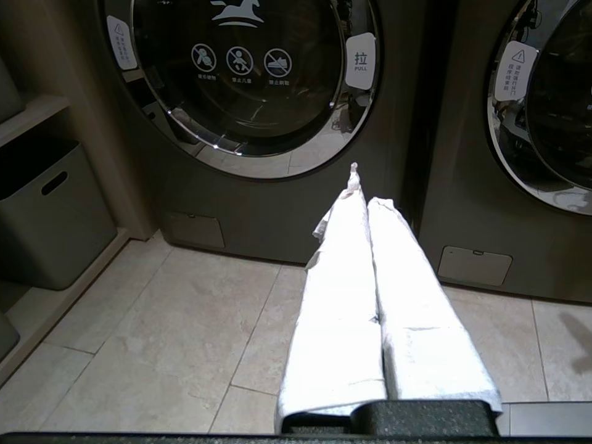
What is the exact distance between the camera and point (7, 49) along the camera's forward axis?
36.07 inches

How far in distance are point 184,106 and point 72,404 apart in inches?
26.81

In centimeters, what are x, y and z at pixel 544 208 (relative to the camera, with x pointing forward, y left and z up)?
(81.0, -52.8, 3.0)

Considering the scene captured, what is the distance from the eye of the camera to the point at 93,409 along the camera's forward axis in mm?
873

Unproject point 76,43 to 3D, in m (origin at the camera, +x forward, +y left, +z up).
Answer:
(0.880, 0.459, 0.375)

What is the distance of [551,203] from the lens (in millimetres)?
786

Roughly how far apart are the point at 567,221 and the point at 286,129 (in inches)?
25.02

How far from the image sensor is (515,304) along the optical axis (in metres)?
0.980

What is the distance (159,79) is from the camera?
2.836 feet

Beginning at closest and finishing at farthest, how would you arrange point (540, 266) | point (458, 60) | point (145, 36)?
point (458, 60) → point (145, 36) → point (540, 266)

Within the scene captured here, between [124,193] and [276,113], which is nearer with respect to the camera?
[276,113]

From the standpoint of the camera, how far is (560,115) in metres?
0.686

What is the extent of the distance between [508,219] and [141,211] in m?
0.968

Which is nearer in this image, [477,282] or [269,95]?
[269,95]

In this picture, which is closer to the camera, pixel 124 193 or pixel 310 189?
pixel 310 189

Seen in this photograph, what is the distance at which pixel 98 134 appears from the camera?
1.001m

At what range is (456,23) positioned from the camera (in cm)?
66.4

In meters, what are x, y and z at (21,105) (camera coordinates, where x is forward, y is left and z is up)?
(0.917, 0.592, 0.253)

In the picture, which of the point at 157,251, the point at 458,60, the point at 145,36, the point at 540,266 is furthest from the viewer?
the point at 157,251

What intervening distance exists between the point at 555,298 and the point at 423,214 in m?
0.419

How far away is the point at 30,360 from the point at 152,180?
50.2cm

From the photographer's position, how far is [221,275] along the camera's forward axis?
1.137 m

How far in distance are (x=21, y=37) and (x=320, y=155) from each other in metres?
0.669
